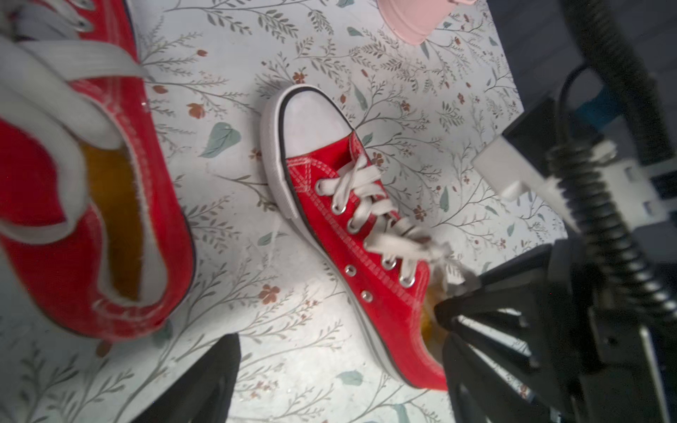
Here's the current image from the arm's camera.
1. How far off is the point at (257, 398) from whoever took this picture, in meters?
Relative to the camera, the point at (257, 398) sits at a depth of 0.159 m.
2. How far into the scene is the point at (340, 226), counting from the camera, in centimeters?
Seen from the camera, the point at (340, 226) lies at a depth of 16.1 cm.
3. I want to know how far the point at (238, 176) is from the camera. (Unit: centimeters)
The distance between the lens and the point at (238, 176) is 18.0 cm.
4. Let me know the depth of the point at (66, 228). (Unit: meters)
Looking through the camera, the point at (66, 228) is about 0.098 m away.
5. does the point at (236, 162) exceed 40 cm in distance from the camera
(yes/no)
no
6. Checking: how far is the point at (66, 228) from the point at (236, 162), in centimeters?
A straight line from the point at (66, 228) to the point at (236, 162) would be 10.0 cm long.
